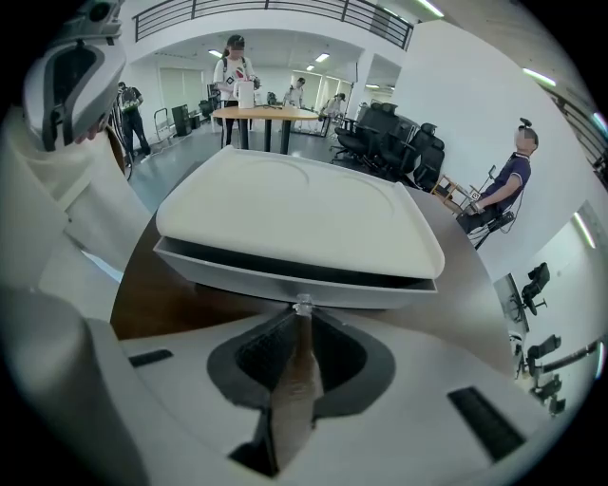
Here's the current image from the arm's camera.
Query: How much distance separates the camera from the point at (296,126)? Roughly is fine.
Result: Approximately 283 cm.
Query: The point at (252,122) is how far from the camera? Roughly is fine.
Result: Approximately 265 cm.
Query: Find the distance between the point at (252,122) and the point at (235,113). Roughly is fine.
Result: Approximately 262 cm.
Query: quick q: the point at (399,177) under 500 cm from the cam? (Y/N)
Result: Y.
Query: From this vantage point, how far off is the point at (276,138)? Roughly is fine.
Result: Approximately 251 cm.
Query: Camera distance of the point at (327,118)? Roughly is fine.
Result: Approximately 280 cm.
